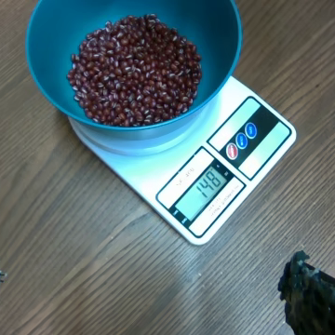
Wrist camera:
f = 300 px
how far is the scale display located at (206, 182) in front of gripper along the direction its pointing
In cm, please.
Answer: 17.4 centimeters
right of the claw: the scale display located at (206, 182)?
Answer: yes
